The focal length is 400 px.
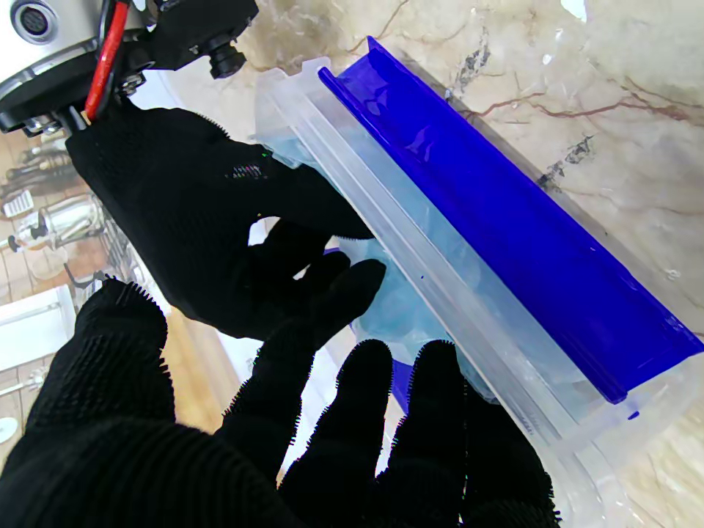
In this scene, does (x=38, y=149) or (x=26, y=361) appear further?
(x=38, y=149)

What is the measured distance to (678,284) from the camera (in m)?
0.132

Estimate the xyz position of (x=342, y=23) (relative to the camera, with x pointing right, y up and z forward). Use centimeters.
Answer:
(-0.6, 13.4, 22.9)

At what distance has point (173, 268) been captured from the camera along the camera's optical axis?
15.7 cm

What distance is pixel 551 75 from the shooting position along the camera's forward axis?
0.141 metres

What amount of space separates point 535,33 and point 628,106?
39 millimetres

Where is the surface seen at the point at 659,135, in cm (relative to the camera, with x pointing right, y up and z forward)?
(8.5, 3.6, 12.2)

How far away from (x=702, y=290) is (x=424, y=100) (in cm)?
11.5

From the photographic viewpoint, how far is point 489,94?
16.5 cm

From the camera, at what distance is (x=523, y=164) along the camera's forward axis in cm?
16.3

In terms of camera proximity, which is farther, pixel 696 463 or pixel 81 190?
pixel 81 190

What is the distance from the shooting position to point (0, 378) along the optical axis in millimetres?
417

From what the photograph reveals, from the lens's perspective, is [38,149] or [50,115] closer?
[50,115]

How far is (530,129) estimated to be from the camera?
15.5 centimetres

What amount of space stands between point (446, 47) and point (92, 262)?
0.560 m

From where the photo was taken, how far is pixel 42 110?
0.133m

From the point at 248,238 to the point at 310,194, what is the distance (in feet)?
0.108

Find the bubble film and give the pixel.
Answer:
(397, 308)
